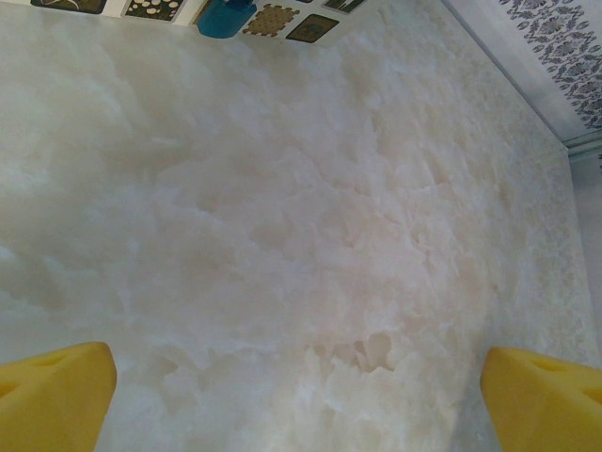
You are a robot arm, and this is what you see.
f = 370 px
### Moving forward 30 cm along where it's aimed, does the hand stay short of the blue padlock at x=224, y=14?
no

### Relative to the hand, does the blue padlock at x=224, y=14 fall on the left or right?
left

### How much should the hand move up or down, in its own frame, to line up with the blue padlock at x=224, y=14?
8.9 cm up

